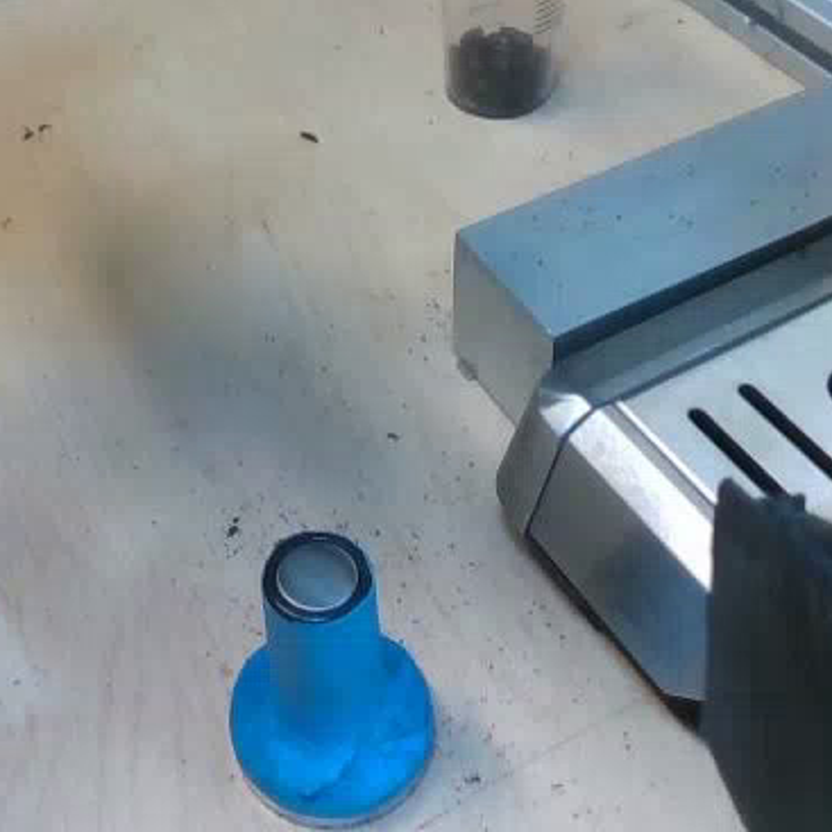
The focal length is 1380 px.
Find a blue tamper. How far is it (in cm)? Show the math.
Location: (325, 708)
Edges: (230, 727), (401, 644)
Size in the image = √((401 - 230)² + (727 - 644)²) = 190 px
Physical size ≈ 4.7 cm
Distance from the camera = focal length × physical size / size in the image = 1380 × 4.7 / 190 = 34.1 cm
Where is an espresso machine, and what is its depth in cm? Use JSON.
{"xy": [742, 334], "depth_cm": 35.9}
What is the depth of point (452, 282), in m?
0.419
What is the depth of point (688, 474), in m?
0.328
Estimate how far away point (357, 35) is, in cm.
56.9
